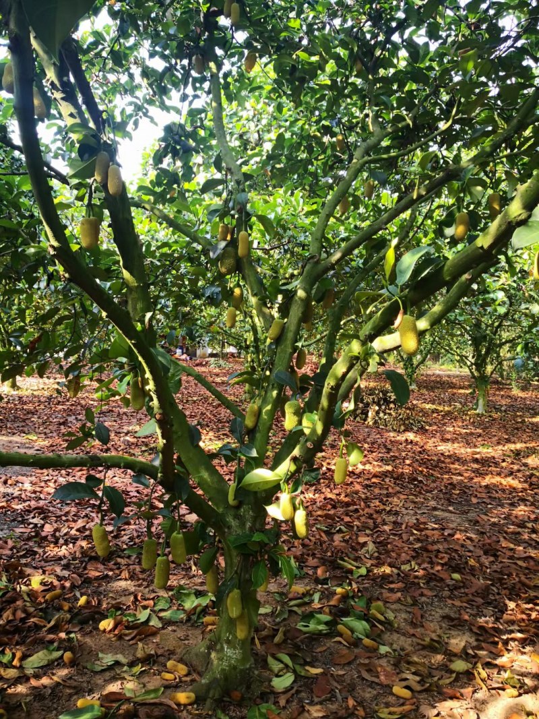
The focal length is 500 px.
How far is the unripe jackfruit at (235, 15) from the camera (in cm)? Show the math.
Edge pixels: (236, 2), (234, 25)
True span ≈ 8.9 cm
Apparent span = √((236 − 234)² + (25 − 2)²) = 23 px
Depth = focal length × true span ÷ apparent span = 500 × 8.9 ÷ 23 = 193.5 cm
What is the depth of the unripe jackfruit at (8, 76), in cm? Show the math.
Edge pixels: (9, 62), (10, 94)
True span ≈ 7.8 cm
Apparent span = √((10 − 9)² + (94 − 62)²) = 32 px
Depth = focal length × true span ÷ apparent span = 500 × 7.8 ÷ 32 = 121.9 cm
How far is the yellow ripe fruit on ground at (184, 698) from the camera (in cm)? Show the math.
Edge pixels: (171, 699), (196, 697)
True span ≈ 8.9 cm
Apparent span = √((196 − 171)² + (699 − 697)²) = 25 px
Depth = focal length × true span ÷ apparent span = 500 × 8.9 ÷ 25 = 178.0 cm
